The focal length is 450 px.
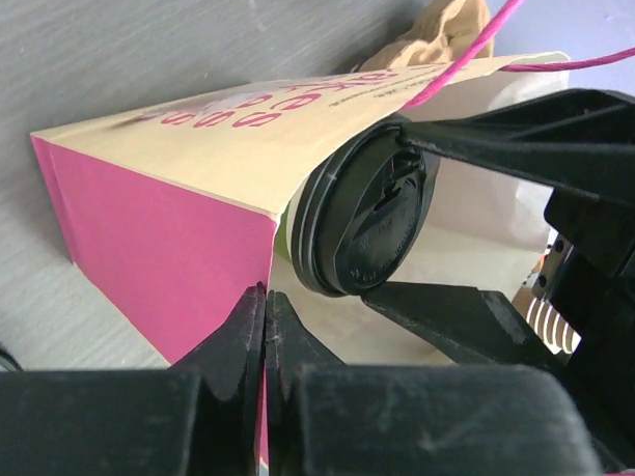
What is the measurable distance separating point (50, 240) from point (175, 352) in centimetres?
19.5

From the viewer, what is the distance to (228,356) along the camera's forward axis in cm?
8.5

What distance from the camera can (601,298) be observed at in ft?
0.617

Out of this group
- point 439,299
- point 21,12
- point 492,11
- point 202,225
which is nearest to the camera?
point 202,225

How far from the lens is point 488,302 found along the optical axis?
228 mm

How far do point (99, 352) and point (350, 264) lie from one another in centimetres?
28.7

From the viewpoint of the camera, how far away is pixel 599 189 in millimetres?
151

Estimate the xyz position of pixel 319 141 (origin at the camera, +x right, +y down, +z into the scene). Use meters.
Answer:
(0.000, -0.033, 0.155)

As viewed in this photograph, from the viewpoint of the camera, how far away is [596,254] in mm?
189

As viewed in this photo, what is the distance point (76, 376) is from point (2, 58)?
35.5cm

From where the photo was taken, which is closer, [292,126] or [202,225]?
[202,225]

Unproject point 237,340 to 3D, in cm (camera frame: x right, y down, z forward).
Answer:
(-1.7, 2.2, 9.4)

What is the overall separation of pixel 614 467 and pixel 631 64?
0.656 m

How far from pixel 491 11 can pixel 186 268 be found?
66.9 cm

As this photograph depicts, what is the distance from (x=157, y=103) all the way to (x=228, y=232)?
0.911 feet

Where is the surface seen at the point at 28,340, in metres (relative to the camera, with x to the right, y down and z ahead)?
(-0.232, 0.083, 0.335)

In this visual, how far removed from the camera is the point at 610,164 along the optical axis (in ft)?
0.487

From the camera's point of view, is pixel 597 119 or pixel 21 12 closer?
pixel 597 119

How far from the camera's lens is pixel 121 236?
0.718 feet

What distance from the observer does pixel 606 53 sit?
0.651 meters

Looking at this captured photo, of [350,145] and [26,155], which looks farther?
[26,155]

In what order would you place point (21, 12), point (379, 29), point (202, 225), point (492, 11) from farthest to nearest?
point (492, 11) > point (379, 29) > point (21, 12) > point (202, 225)

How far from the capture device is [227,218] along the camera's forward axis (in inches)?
5.50
